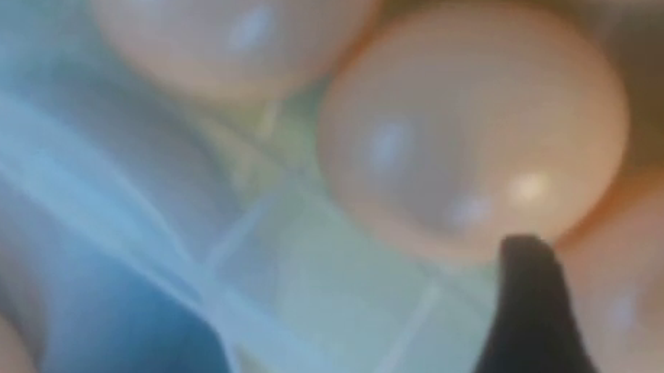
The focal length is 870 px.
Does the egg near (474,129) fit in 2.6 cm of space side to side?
No

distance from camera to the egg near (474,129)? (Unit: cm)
That's 13.1 cm.

